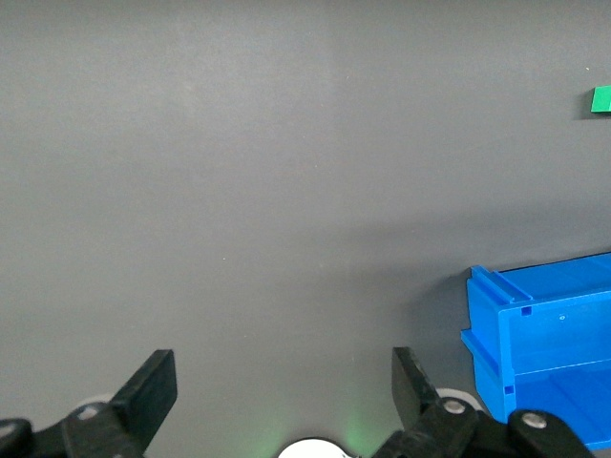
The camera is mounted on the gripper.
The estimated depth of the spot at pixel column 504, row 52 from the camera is 526mm.
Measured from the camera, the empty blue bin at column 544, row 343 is 636mm away.
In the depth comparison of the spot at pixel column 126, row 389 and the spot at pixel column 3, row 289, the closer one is the spot at pixel column 126, row 389.
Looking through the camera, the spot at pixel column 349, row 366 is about 659mm away.
